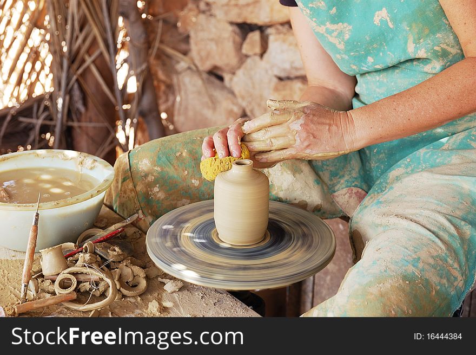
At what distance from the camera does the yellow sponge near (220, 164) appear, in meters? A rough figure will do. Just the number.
1.27
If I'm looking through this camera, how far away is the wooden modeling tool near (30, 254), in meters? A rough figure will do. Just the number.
1.23
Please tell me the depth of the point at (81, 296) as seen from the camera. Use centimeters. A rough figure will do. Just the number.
123
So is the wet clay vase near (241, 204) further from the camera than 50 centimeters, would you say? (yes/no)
yes
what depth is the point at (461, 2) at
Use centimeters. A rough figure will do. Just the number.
121
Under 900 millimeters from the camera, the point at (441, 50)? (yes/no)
no
